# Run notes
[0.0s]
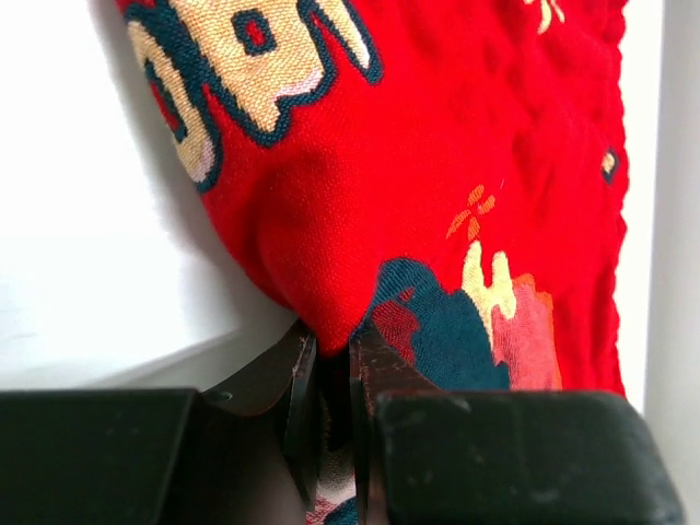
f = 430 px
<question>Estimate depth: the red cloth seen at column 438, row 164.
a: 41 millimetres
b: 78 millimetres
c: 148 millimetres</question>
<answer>c</answer>
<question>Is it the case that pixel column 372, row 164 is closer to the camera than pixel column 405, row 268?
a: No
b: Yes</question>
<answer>b</answer>
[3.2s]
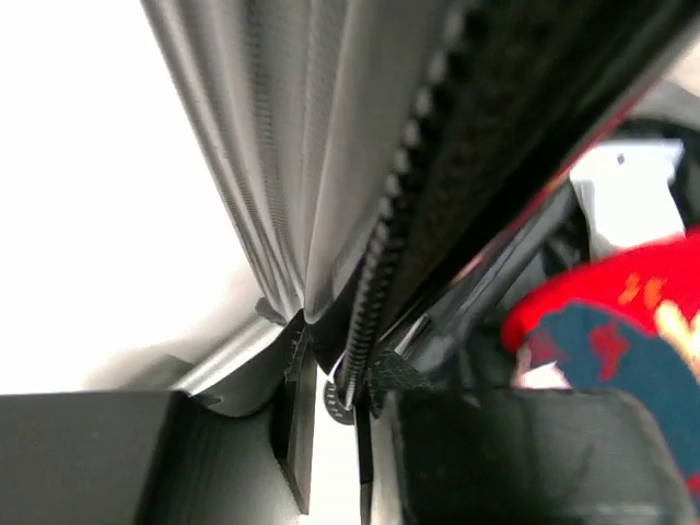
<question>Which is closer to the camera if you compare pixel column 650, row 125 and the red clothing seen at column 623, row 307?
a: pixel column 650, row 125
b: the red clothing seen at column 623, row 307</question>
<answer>b</answer>
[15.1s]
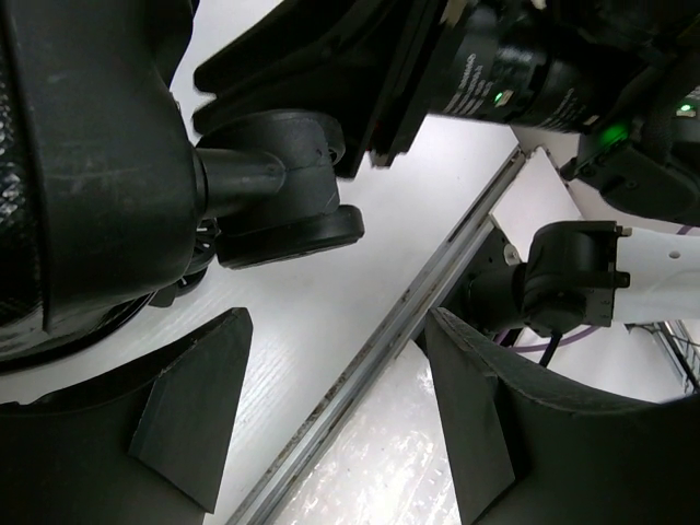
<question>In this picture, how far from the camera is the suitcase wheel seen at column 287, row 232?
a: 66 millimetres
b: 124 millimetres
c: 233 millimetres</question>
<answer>b</answer>
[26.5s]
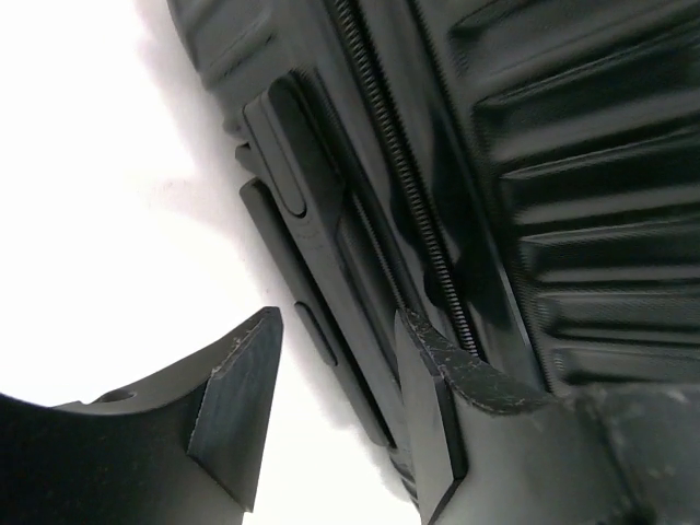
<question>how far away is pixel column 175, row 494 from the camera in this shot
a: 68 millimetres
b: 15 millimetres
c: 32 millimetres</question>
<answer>a</answer>
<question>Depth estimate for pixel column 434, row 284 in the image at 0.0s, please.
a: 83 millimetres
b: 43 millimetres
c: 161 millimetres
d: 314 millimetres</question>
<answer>c</answer>
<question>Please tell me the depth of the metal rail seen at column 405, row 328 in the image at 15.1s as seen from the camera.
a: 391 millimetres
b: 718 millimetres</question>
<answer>a</answer>
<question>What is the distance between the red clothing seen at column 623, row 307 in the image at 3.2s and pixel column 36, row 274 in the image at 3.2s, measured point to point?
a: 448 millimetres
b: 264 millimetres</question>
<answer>a</answer>
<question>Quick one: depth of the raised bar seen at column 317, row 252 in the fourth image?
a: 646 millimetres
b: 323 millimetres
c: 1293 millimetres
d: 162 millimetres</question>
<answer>d</answer>
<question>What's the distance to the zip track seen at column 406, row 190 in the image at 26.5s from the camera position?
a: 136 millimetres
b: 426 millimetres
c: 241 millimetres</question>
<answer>a</answer>
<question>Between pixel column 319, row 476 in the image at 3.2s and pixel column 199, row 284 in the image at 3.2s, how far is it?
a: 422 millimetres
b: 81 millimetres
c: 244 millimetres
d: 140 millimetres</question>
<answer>c</answer>
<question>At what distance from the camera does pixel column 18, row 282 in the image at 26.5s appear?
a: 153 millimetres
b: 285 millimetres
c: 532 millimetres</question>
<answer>a</answer>
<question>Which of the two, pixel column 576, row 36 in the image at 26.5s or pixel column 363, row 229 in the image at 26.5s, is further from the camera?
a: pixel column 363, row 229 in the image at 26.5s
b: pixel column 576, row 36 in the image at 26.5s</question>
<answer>a</answer>
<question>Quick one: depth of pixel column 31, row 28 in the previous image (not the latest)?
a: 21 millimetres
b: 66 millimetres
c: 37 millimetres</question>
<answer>b</answer>
